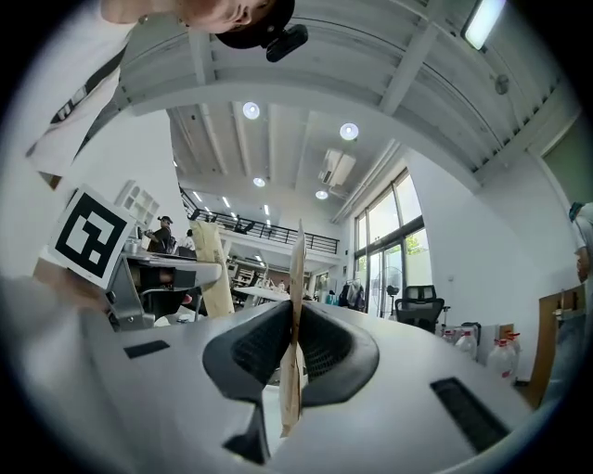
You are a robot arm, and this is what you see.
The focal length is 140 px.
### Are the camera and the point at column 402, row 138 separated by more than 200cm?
Nope

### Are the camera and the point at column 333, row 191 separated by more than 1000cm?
Nope

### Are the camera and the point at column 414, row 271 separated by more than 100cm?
Yep

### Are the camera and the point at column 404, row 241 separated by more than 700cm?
Nope

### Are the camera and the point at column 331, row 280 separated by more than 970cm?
Nope

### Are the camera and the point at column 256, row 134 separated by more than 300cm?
Yep

